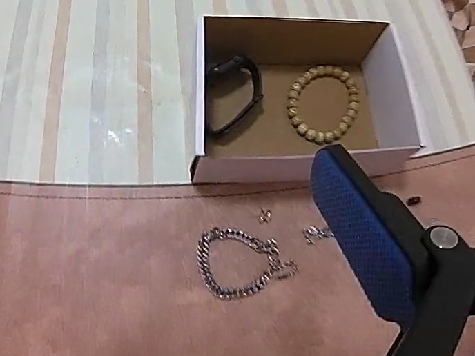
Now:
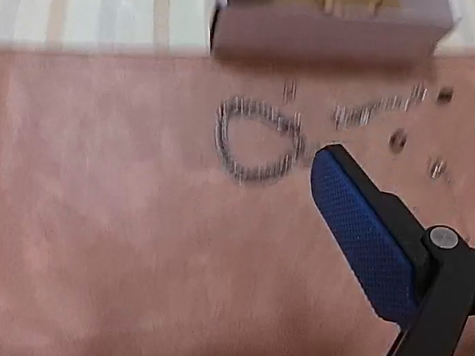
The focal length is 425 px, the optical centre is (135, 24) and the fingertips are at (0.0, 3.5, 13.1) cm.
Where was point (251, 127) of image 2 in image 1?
[230, 250]
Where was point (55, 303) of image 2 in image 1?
out of view
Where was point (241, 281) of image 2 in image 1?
out of view
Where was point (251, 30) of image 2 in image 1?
[228, 171]
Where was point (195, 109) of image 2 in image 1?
[179, 237]
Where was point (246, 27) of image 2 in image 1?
[223, 170]
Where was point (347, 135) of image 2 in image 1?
[319, 248]
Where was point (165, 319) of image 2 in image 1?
out of view
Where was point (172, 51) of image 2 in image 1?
[156, 184]
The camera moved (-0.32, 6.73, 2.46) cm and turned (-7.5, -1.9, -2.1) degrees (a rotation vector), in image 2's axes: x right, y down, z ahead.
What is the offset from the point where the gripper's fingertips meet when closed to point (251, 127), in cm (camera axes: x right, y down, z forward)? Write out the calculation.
Match in image 1: (230, 250)
Lens distortion: too large to triangulate
Depth by eye ≈ 28.5 cm
Right of the camera ≈ 8.1 cm
Down from the camera ≈ 7.3 cm
Offset = (right, down, depth) − fingertips = (8.1, 7.3, 28.5) − (0.0, 3.5, 13.1) = (8.1, 3.8, 15.4) cm
Would closing now pinch that exact spot? no
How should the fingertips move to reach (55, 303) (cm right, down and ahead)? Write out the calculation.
Match in image 1: out of view, so can't triangulate
Depth by eye ≈ 22.9 cm
Right of the camera ≈ -5.2 cm
Down from the camera ≈ 18.1 cm
Offset = (right, down, depth) − fingertips = (-5.2, 18.1, 22.9) − (0.0, 3.5, 13.1) = (-5.2, 14.6, 9.8) cm
Would closing now pinch that exact spot? no
